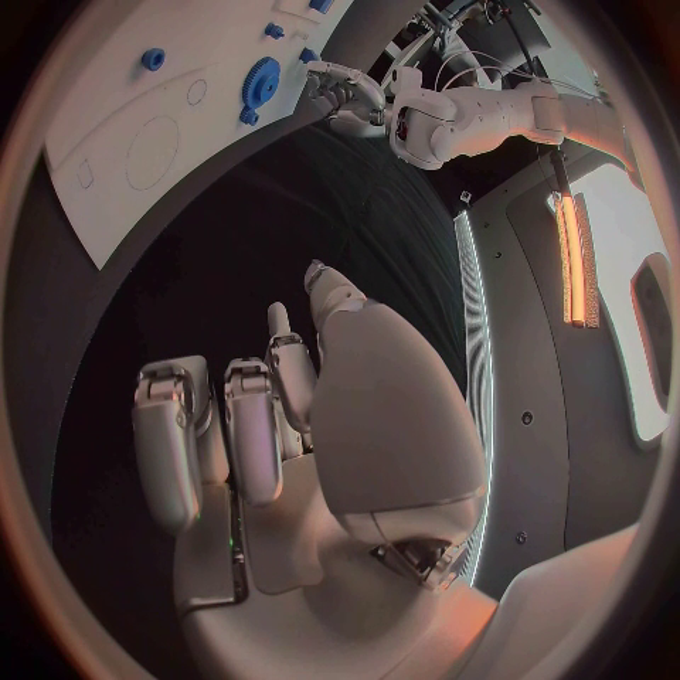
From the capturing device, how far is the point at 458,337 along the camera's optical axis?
1362mm

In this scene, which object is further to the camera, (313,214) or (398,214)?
(398,214)

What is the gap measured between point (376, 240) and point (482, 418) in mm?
1213

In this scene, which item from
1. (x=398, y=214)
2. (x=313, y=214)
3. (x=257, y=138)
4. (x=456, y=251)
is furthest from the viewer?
(x=456, y=251)

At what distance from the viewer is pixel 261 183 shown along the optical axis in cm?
66.5

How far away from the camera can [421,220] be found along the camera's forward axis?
152.3 cm

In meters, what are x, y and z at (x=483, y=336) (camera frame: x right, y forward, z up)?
(1.331, 1.406, 0.023)

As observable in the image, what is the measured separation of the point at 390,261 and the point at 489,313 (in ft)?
4.058

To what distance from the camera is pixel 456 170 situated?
6.968 ft

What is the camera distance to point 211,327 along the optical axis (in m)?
0.480

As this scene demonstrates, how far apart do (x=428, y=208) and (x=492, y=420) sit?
1.763m

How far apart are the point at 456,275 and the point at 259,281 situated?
194.8 centimetres

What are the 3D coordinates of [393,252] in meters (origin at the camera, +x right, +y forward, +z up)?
(0.352, 1.079, 0.420)

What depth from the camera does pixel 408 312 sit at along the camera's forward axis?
1021 millimetres

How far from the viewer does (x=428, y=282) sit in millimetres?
1260

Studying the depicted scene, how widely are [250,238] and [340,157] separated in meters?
0.880

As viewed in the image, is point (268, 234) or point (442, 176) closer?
point (268, 234)

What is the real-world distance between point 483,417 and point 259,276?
5.008 ft

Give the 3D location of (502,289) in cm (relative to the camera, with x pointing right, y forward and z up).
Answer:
(163.1, 141.8, 39.1)

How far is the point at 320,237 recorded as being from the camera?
0.783m

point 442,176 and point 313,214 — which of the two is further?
point 442,176

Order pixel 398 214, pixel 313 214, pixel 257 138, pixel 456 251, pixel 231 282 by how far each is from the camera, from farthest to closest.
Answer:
pixel 456 251 → pixel 398 214 → pixel 313 214 → pixel 231 282 → pixel 257 138

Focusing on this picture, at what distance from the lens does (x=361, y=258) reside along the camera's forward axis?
90.1 cm
